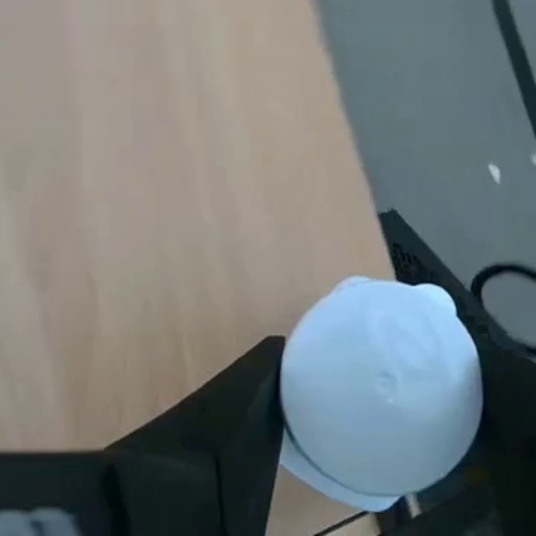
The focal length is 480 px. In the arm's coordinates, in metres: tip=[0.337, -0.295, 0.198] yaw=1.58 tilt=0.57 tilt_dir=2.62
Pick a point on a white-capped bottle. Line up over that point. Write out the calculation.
White-capped bottle: pixel (381, 390)
Going straight down, the gripper lands at: (369, 353)
Error right in the picture ≈ -0.009 m, ignoring height (the point only appears right of the landing spot because of the viewpoint)
Error up in the picture ≈ -0.005 m
Picture right, in the arm's axes = (cos(yaw), sin(yaw)) = (cos(1.58), sin(1.58)) = (-0.009, 1.000)
Picture up, in the arm's axes = (-sin(yaw), cos(yaw)) = (-1.000, -0.009)
Move = error right × picture right + error up × picture up = -0.009 × (-0.009, 1.000) + (-0.005) × (-1.000, -0.009) = (0.005, -0.009) m
New position = tip + move = (0.337, -0.295) + (0.005, -0.009) = (0.342, -0.304) m
Length of the move = √(0.005² + (-0.009)²) = 0.010 m
Lined up already (within 0.02 m)? 0.010 < 0.02, so yes
